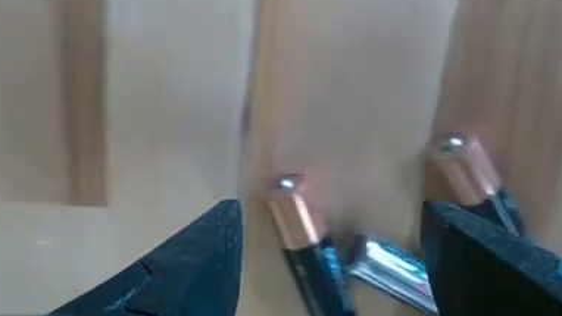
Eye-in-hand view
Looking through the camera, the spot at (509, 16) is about twelve centimetres away.
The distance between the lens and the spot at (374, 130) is thirteen centimetres.
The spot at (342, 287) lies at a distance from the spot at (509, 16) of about nine centimetres.
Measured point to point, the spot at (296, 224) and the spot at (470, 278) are six centimetres apart.
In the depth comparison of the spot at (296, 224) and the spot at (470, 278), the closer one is the spot at (470, 278).
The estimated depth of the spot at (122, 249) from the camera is fourteen centimetres.
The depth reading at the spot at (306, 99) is thirteen centimetres.
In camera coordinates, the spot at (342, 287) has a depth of fourteen centimetres.
